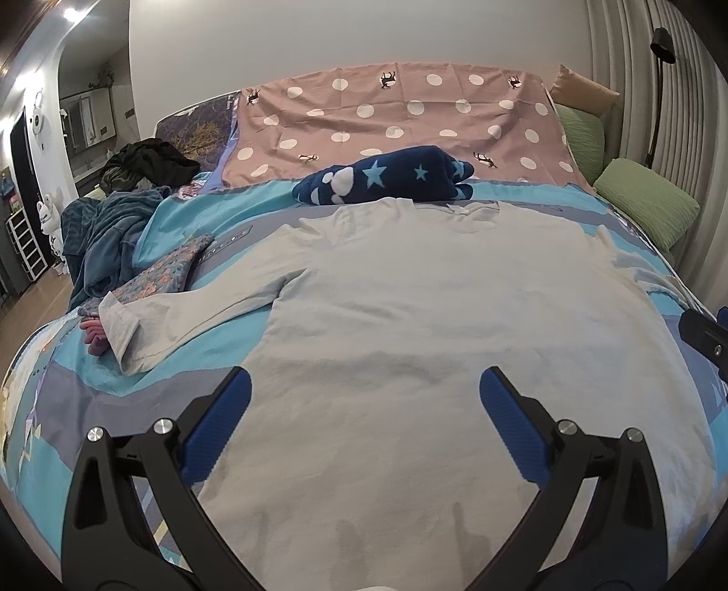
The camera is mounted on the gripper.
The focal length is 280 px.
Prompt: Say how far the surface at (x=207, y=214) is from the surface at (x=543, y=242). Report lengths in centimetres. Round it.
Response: 78 centimetres

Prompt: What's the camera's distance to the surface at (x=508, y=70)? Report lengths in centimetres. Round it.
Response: 89 centimetres

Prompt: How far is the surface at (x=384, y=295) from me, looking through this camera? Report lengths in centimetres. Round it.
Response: 26 centimetres

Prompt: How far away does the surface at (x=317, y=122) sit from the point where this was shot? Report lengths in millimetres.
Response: 950 millimetres

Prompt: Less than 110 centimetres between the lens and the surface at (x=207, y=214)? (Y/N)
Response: Y

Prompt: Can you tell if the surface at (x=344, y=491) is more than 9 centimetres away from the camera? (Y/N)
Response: Y

